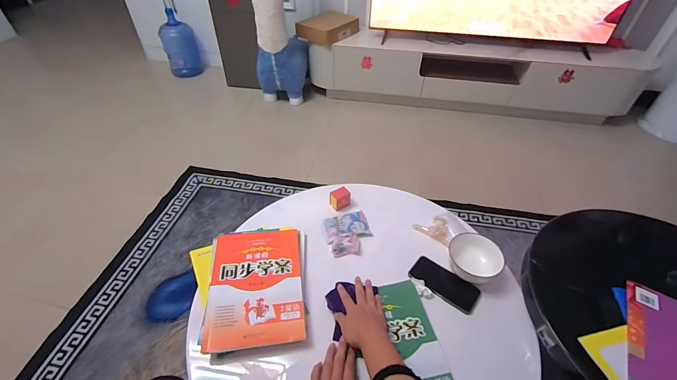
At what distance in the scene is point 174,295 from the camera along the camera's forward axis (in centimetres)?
113.9

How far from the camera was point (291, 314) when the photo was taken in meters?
0.691

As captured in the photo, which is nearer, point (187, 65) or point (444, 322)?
point (444, 322)

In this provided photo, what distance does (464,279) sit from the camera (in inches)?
31.11

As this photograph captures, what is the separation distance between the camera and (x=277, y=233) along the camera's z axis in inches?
33.89

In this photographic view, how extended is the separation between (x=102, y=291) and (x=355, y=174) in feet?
3.990

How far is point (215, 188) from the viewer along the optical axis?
1643mm

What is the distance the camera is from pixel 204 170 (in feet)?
5.805

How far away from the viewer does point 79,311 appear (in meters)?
1.080

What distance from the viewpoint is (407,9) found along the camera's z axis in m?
1.993

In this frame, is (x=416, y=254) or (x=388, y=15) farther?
(x=388, y=15)

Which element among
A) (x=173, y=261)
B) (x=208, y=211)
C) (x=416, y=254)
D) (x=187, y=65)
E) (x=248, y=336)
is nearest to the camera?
(x=248, y=336)

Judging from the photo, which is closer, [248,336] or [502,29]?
[248,336]

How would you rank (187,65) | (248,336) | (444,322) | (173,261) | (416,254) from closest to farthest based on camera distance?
(248,336)
(444,322)
(416,254)
(173,261)
(187,65)

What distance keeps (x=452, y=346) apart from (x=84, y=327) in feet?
3.820

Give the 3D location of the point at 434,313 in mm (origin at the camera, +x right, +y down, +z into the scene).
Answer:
(229, 296, 761)

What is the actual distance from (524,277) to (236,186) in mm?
1329

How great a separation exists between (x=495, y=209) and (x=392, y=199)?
0.753 m

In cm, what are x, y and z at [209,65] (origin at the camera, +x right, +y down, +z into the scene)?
(-104.2, -101.2, 256.9)

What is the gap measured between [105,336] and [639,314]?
1462 millimetres

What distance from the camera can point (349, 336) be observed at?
627mm

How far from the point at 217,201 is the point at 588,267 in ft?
4.715

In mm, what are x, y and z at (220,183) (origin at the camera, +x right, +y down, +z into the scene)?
(-611, -31, 1649)
